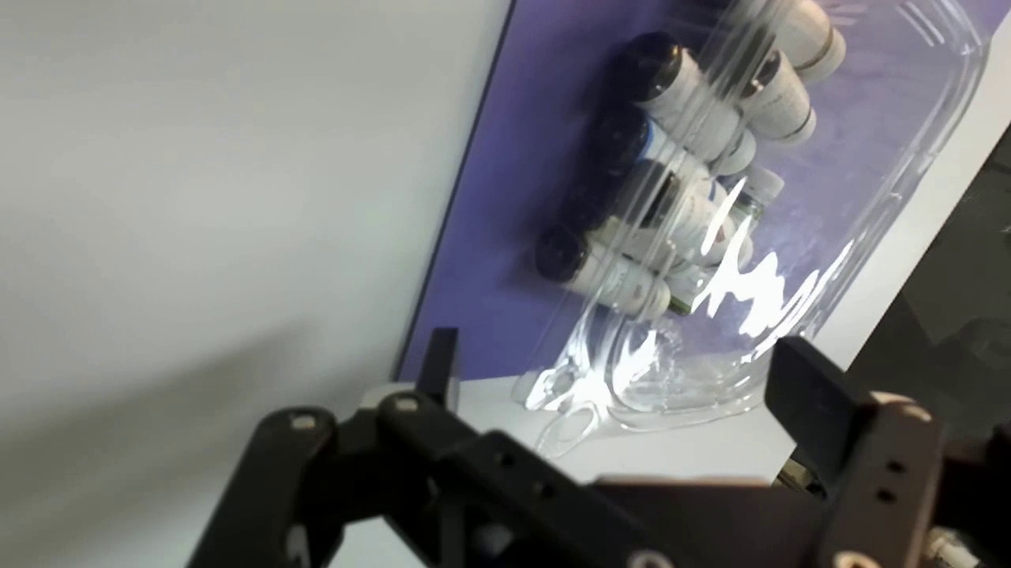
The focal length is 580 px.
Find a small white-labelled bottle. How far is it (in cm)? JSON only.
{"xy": [777, 109], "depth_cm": 22.2}
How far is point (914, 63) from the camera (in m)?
0.309
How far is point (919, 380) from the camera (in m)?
2.038
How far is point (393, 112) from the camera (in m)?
0.178
